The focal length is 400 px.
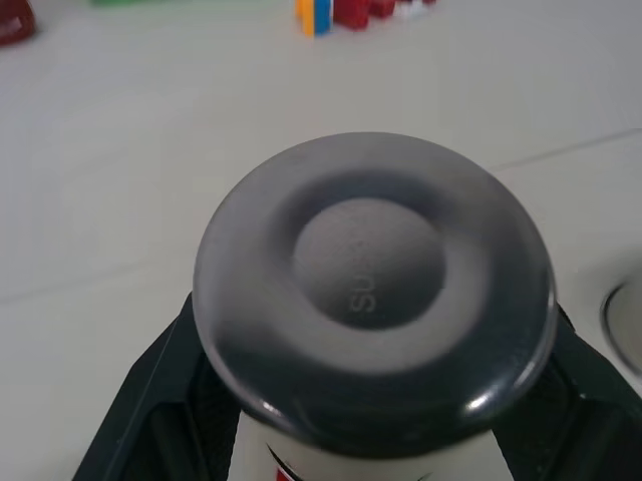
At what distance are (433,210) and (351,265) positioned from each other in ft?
0.05

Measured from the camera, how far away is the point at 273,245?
0.06 m

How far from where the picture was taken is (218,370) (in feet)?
0.19

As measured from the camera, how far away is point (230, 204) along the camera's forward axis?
0.214 feet

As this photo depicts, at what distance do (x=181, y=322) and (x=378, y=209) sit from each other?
4.0cm

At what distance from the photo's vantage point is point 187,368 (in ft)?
0.20

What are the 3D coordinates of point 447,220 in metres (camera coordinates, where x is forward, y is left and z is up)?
(0.063, -0.020, 0.003)

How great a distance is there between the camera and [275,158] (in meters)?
0.07

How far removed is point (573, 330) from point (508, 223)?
0.02m

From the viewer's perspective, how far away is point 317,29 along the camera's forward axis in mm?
342

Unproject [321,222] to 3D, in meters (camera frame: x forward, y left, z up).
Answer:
(0.063, 0.000, 0.003)

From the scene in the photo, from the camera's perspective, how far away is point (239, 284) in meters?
0.06

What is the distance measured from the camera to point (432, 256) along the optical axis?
6.1 cm

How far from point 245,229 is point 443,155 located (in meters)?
0.04

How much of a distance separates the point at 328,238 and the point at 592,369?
4.8 cm

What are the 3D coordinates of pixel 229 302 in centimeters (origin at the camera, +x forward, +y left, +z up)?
(5.8, 1.3, -0.9)

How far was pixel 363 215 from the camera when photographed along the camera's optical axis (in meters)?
0.06
